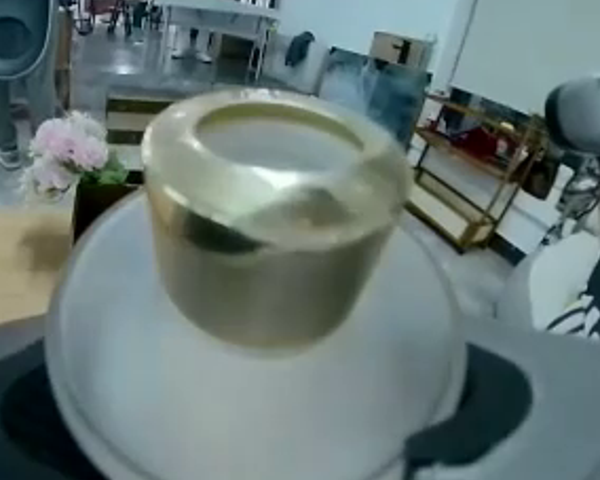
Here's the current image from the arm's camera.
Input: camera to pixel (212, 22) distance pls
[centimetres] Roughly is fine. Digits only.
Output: 244
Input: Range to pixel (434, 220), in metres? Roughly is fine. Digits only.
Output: 1.75
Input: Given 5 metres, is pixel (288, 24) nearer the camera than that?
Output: yes
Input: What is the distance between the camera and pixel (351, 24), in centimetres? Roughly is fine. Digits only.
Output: 223
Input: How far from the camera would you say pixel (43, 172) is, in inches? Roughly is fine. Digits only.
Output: 13
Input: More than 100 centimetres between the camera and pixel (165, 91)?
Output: yes
